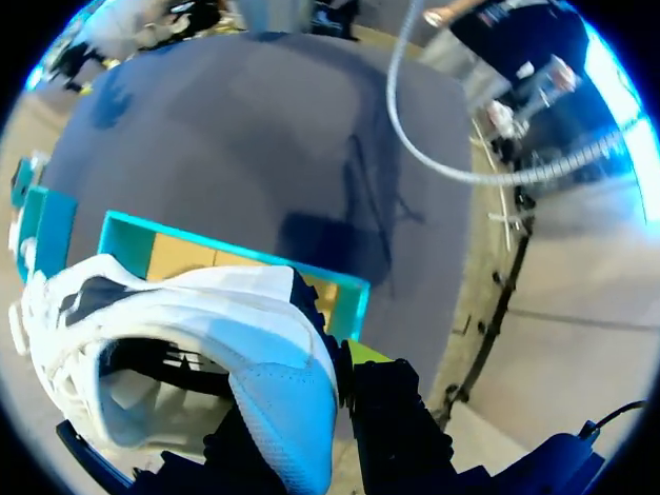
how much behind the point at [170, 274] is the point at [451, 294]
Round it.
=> Approximately 6 centimeters
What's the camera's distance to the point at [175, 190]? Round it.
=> Approximately 34 centimeters
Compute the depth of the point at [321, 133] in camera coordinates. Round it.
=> Approximately 38 centimeters
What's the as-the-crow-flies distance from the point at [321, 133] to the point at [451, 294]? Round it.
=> Approximately 39 centimeters
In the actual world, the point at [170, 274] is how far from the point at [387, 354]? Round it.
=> Approximately 42 centimeters
